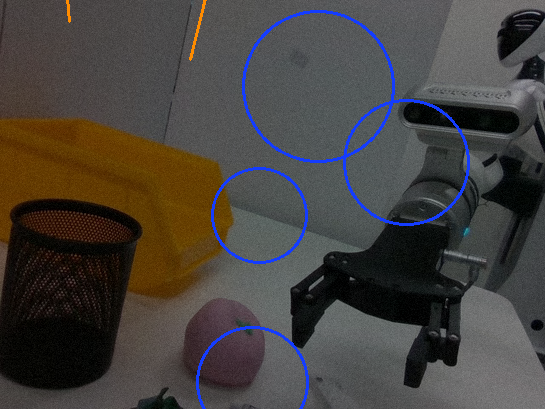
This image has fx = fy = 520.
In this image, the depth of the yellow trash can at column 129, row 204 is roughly 18.5 inches.
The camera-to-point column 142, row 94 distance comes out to 31.6 inches.
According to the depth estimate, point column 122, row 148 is 23.9 inches from the camera.
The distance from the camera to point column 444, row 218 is 16.0 inches.
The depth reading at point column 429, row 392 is 18.2 inches.
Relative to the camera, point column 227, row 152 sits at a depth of 35.5 inches.
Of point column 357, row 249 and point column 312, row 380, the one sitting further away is point column 357, row 249.
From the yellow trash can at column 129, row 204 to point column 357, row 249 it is 17.8 inches.
